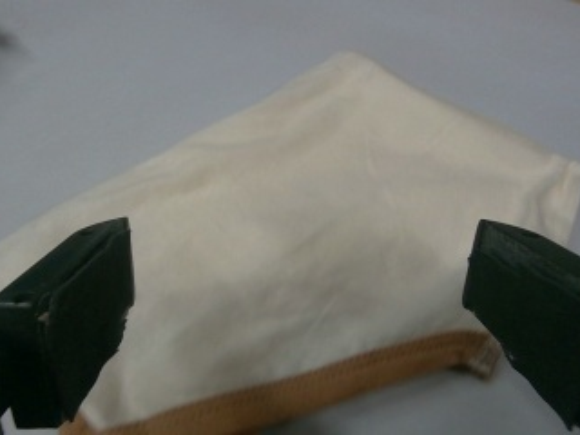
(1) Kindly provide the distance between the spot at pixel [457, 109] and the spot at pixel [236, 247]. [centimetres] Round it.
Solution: I get 15 cm.
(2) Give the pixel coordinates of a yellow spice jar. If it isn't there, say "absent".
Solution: absent
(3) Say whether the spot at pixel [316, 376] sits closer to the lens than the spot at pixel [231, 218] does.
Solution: yep
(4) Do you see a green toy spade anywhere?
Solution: nope
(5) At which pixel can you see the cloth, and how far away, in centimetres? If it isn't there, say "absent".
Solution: [310, 218], 18 cm
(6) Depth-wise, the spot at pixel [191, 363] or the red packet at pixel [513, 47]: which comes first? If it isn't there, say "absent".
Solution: absent
